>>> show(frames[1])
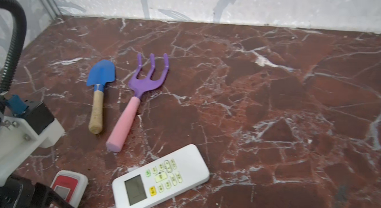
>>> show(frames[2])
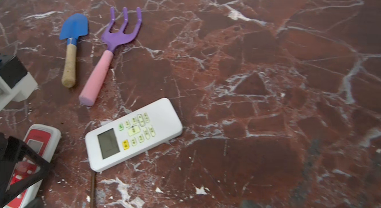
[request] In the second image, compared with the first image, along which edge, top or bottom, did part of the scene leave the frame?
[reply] Top.
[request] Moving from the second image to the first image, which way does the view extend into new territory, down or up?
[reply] Up.
